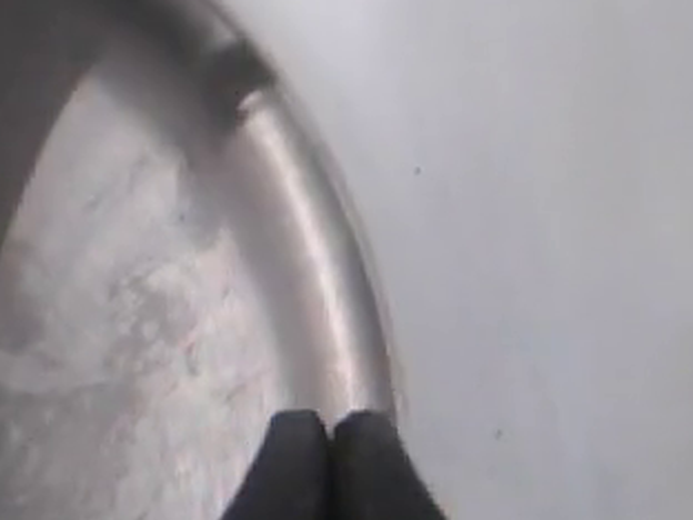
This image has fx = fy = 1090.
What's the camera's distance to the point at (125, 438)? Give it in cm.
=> 21.0 cm
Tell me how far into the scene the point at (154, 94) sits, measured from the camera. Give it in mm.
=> 212 mm
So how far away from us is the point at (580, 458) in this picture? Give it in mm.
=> 390 mm
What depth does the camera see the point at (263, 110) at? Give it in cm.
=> 23.3 cm
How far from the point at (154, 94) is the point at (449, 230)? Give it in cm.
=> 13.0 cm
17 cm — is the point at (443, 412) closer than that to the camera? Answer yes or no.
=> no
